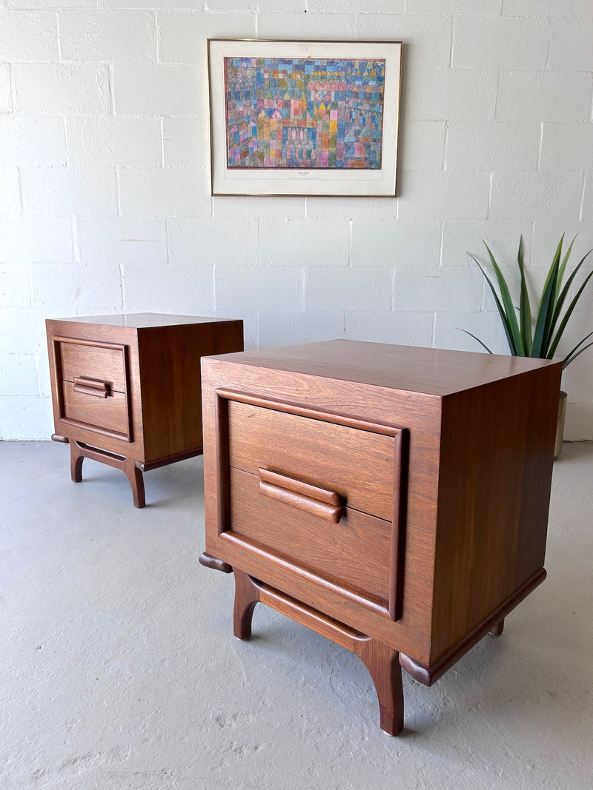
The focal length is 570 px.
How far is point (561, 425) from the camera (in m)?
2.484
